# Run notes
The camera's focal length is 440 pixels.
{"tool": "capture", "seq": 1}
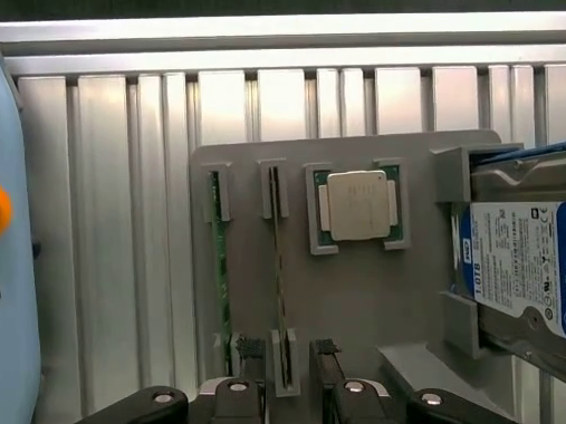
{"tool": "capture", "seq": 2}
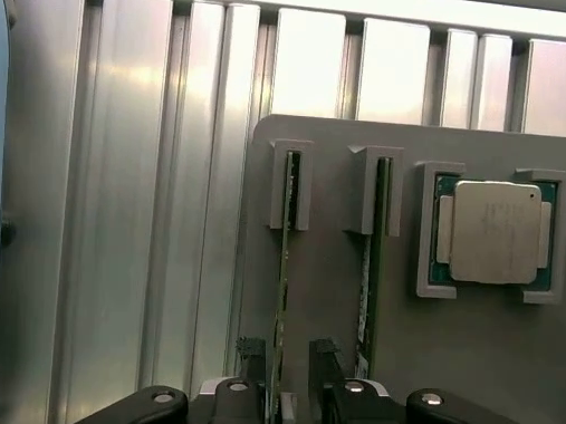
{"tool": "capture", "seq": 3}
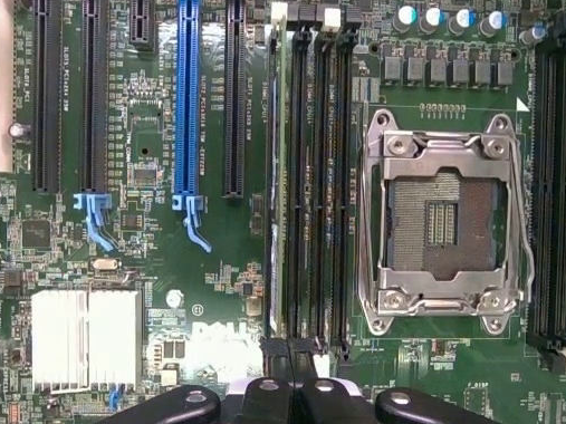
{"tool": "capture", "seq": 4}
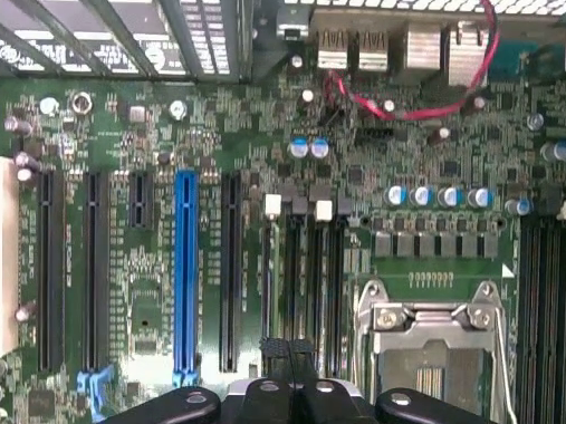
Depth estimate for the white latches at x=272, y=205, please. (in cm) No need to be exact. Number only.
19

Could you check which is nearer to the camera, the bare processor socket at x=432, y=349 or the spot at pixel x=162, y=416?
spot at pixel x=162, y=416

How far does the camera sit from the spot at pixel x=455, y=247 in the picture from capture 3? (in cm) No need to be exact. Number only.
20

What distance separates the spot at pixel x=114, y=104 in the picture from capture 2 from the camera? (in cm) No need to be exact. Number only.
20

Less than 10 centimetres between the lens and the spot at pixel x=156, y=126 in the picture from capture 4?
no

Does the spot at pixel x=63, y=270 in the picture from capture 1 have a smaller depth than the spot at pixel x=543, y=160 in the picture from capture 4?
no

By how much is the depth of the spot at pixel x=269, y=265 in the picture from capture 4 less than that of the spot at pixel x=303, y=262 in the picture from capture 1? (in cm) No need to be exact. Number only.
9

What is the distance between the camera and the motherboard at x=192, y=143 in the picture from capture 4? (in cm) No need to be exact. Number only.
20

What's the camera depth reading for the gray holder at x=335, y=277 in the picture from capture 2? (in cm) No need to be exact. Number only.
20

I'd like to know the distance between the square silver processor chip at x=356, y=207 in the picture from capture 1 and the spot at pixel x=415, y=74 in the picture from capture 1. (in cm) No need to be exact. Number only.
10

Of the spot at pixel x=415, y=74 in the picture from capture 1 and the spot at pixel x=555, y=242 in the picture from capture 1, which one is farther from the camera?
spot at pixel x=415, y=74 in the picture from capture 1

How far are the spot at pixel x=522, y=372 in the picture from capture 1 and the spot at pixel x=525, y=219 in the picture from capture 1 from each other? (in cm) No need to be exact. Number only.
16

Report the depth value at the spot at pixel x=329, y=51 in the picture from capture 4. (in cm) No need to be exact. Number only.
19

